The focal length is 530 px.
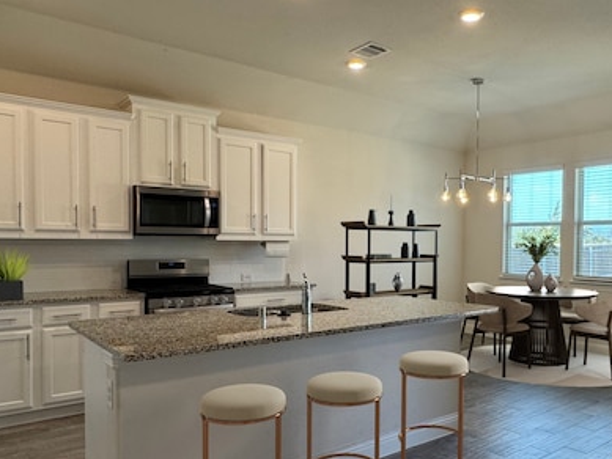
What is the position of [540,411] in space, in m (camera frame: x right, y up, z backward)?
(1.92, -1.49, -4.09)

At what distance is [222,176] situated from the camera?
5.40m

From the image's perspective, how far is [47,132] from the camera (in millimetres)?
4569

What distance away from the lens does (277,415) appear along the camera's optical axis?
2.38m

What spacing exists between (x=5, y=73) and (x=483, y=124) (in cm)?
544

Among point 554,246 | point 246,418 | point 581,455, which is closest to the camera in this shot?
point 246,418

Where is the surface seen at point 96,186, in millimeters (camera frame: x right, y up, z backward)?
(-1728, 348, -4763)

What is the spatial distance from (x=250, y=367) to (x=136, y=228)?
2.45 metres

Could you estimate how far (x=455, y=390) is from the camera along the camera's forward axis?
386 cm

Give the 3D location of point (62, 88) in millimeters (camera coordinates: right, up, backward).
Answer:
(-2097, 1213, -5056)

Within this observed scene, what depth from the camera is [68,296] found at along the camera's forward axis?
4579mm

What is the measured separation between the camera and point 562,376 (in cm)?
513

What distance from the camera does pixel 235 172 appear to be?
5.49m

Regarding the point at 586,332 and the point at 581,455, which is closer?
the point at 581,455

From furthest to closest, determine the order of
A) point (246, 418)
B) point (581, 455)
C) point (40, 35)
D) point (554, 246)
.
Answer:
point (554, 246) > point (40, 35) > point (581, 455) > point (246, 418)

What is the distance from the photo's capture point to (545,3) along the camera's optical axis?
361 cm

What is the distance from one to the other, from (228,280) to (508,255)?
4047 mm

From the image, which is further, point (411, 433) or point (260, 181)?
point (260, 181)

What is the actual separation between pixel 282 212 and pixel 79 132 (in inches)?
80.5

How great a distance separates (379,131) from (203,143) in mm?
2571

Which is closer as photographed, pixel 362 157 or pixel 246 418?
pixel 246 418

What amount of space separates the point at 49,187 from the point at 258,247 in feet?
7.14

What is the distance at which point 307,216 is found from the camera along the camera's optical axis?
6.41 m
